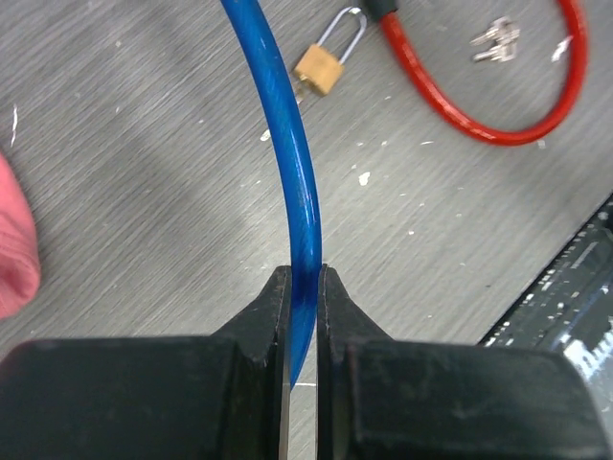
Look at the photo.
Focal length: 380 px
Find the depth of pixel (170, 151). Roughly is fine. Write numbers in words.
Two hundred sixty millimetres
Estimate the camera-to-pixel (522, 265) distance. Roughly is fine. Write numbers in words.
Three hundred fifty-seven millimetres
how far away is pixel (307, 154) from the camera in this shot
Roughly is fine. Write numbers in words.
One hundred thirty-two millimetres
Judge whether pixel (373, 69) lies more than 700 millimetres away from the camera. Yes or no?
No
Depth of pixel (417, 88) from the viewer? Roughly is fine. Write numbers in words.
Three hundred eight millimetres
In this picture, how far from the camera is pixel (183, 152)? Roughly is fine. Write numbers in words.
Two hundred sixty-three millimetres
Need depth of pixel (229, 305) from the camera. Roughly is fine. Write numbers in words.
Two hundred eighty-one millimetres
